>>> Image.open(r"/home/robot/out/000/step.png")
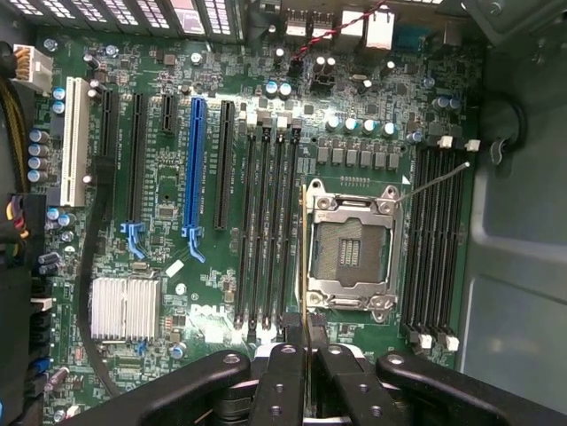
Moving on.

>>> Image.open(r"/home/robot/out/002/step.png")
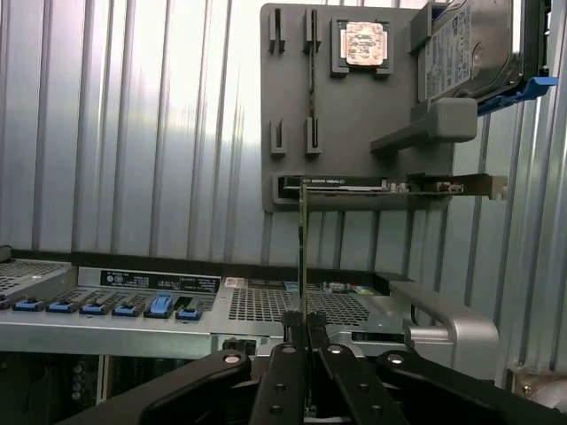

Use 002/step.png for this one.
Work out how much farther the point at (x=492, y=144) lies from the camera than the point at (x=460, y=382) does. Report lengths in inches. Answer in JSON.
{"estimate_in": 12.1}
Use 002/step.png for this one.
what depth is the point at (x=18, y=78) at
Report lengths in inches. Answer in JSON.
{"estimate_in": 13.6}
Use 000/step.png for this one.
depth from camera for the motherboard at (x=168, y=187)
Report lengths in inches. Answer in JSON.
{"estimate_in": 9.8}
